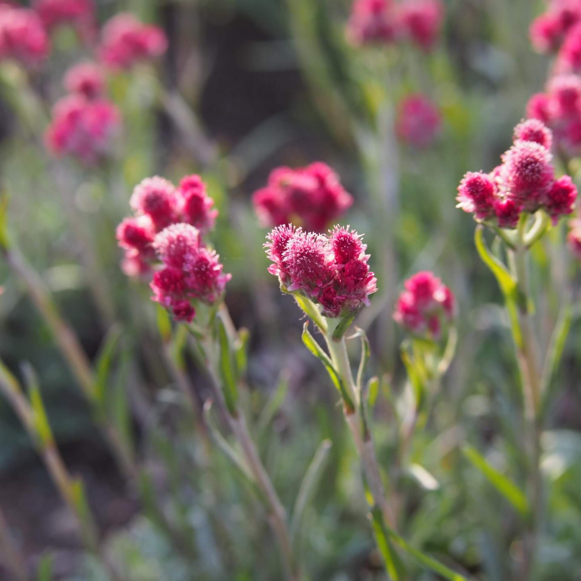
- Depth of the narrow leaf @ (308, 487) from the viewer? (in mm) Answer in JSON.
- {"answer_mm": 239}
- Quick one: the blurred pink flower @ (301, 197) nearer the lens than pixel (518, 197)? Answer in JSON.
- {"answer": false}
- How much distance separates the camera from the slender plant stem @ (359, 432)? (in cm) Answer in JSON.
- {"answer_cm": 21.8}
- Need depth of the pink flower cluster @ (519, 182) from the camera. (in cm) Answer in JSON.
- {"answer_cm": 20.2}
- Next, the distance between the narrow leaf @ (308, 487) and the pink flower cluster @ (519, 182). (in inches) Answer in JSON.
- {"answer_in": 3.4}
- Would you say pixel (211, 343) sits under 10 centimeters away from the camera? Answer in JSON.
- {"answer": false}
